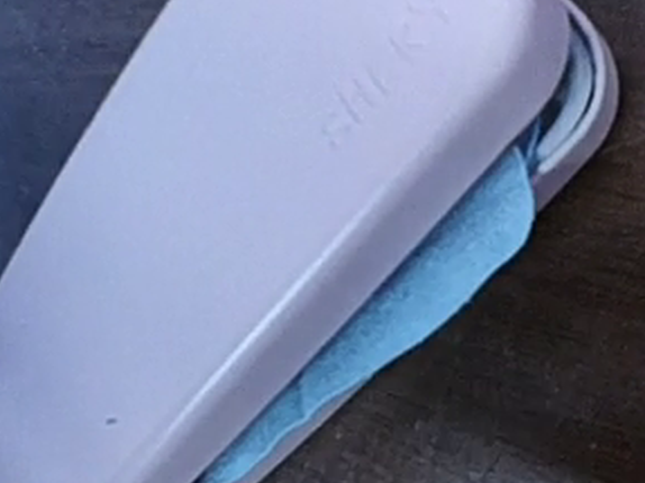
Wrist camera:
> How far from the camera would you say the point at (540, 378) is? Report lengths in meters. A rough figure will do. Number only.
0.12
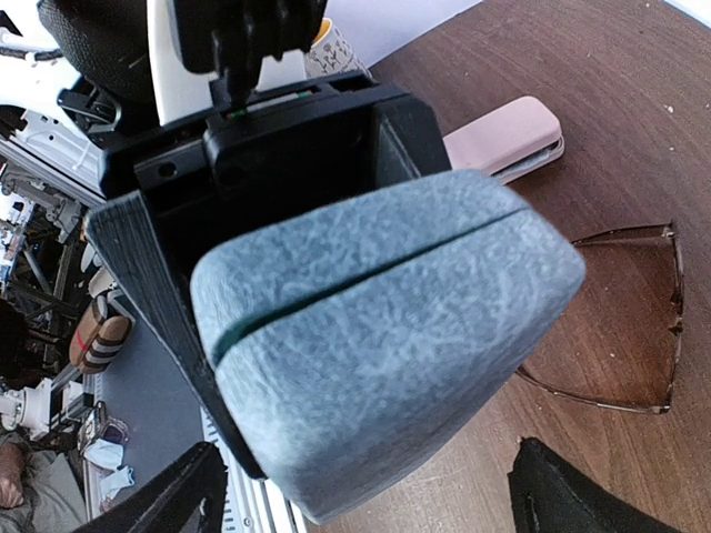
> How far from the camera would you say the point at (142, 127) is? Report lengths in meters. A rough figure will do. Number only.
0.18
